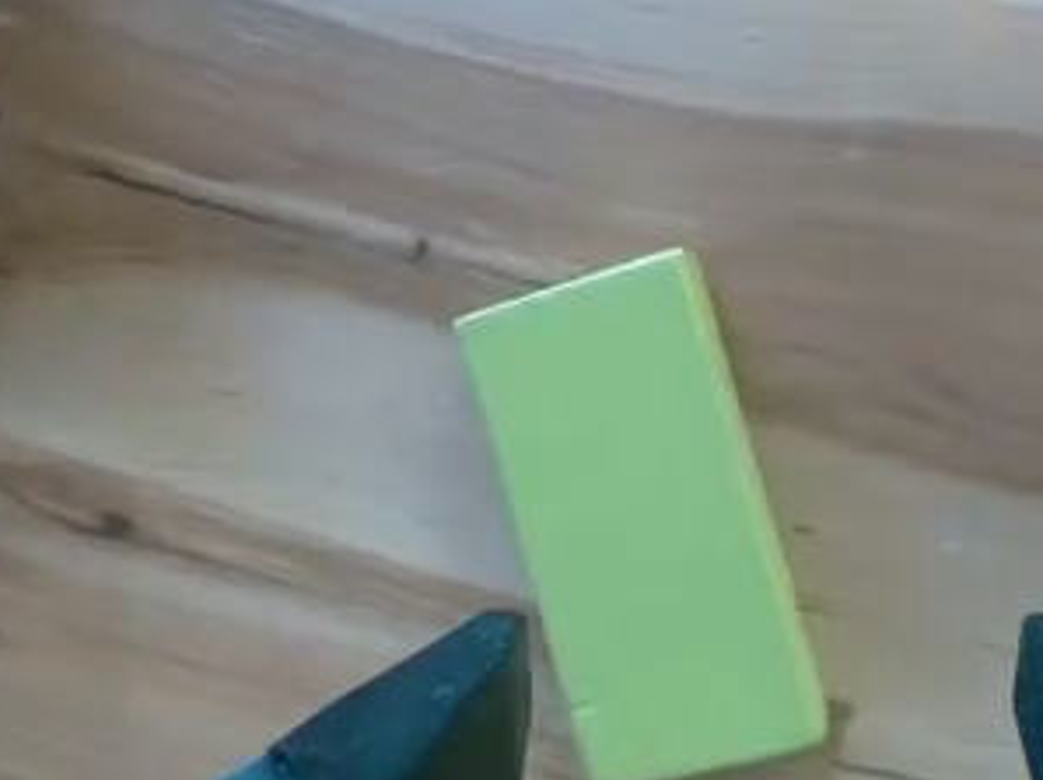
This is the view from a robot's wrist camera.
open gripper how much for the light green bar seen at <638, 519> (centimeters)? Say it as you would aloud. Three centimetres.
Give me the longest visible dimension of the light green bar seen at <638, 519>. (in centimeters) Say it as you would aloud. Six centimetres.
